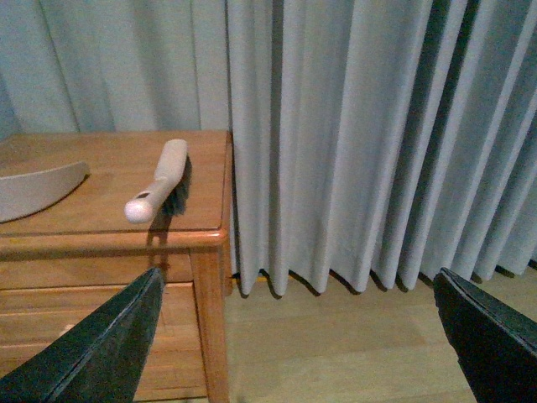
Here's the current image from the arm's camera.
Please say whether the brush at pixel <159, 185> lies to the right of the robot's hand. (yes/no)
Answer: No.
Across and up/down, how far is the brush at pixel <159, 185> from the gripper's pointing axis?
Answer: 0.141 m to the left, 0.112 m down.
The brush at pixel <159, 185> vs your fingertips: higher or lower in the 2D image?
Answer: Higher.
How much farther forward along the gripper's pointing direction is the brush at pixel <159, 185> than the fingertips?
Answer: 0.286 m.
